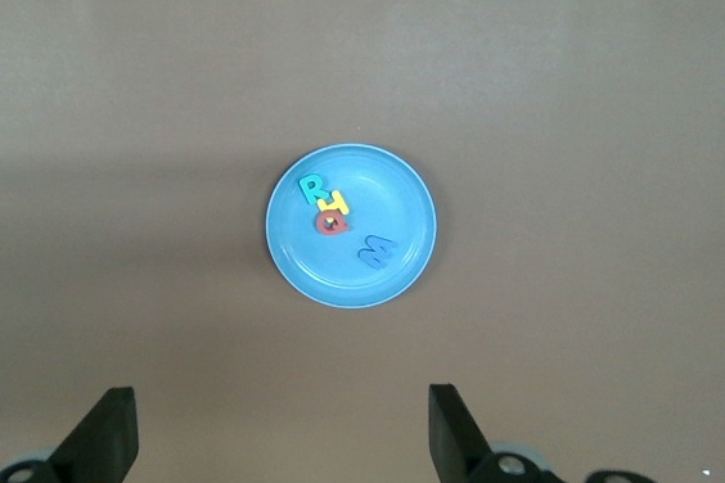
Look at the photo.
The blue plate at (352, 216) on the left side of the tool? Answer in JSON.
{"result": false}

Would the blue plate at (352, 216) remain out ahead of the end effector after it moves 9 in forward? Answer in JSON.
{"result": true}

